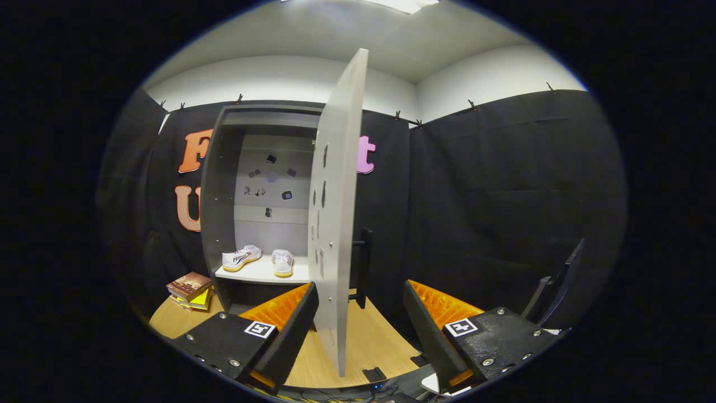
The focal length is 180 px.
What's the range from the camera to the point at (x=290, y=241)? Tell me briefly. The point at (x=290, y=241) is at a depth of 0.76 metres.
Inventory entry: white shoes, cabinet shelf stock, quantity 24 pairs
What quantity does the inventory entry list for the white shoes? The entry lists 24 pairs of white shoes.
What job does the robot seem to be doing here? It seems to be opening or closing the door of a cabinet that holds shoes.
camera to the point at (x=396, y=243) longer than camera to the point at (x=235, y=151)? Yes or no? yes
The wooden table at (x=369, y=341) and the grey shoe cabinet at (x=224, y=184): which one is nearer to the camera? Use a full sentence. In the depth comparison of the wooden table at (x=369, y=341) and the grey shoe cabinet at (x=224, y=184), the closer one is the wooden table.
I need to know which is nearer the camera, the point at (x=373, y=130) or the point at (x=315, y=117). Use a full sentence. Of the point at (x=373, y=130) and the point at (x=315, y=117), the camera is closer to the point at (x=315, y=117).
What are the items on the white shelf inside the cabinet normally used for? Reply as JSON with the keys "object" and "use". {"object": "shoes", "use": "worn on the feet for walking or sport"}
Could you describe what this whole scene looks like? A tall grey cabinet with its door swung open stands on a wooden table, with a pair of white shoes on a shelf inside and a small stack of books nearby. Black curtains hang around the space with large colourful letters on them. Two dark gripper arms with orange parts and square black-and-white markers reach in from the bottom.
